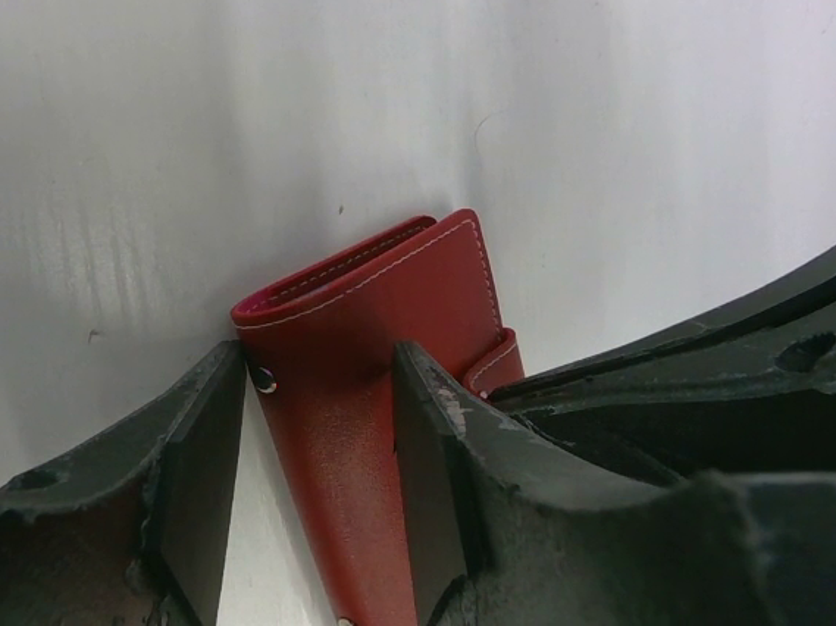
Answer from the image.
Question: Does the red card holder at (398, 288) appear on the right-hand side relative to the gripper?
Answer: yes

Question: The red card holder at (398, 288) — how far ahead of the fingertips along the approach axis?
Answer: The gripper's remaining advance to be level with the red card holder at (398, 288) is 0.6 inches.

